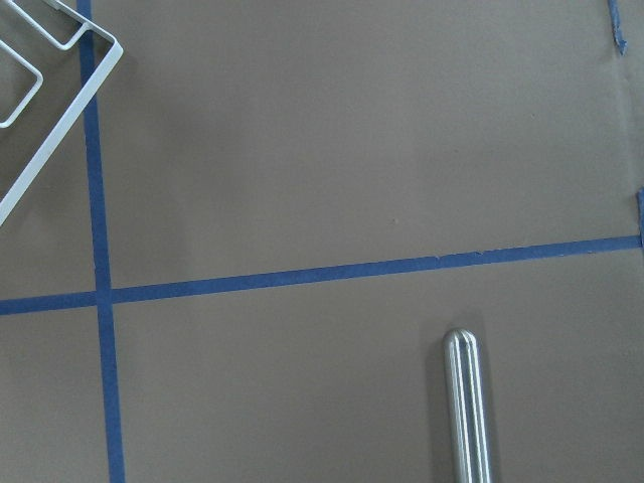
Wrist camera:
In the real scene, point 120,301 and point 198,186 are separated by 9.4 centimeters, point to point.
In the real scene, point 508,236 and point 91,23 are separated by 33.0 centimeters, point to point.
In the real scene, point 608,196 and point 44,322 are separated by 41.5 centimeters, point to point.
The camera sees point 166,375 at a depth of 31.6 centimeters.
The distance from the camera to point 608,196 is 35.6 centimeters.
